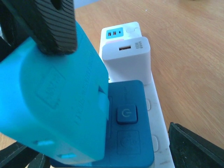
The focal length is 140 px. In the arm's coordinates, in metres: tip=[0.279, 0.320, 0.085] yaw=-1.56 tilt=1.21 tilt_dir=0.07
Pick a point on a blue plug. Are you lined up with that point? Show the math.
Blue plug: pixel (53, 98)
Going straight down, the gripper lands at: (111, 131)
Error right in the image ≈ -0.008 m
Error up in the image ≈ -0.015 m (as if seen from straight overhead; perspective puts the point's pixel above the landing spot)
Image right, in the arm's axes = (cos(yaw), sin(yaw)) = (cos(-1.56), sin(-1.56)) = (0.011, -1.000)
Image up, in the arm's axes = (-sin(yaw), cos(yaw)) = (1.000, 0.011)
Move = error right × image right + error up × image up = -0.008 × (0.011, -1.000) + (-0.015) × (1.000, 0.011) = (-0.015, 0.008) m
Goal = tip + move = (0.279, 0.320) + (-0.015, 0.008) = (0.264, 0.328) m
Length of the move = √((-0.015)² + 0.008²) = 0.017 m
Lined up (within 0.02 m)? 0.017 < 0.02, so yes
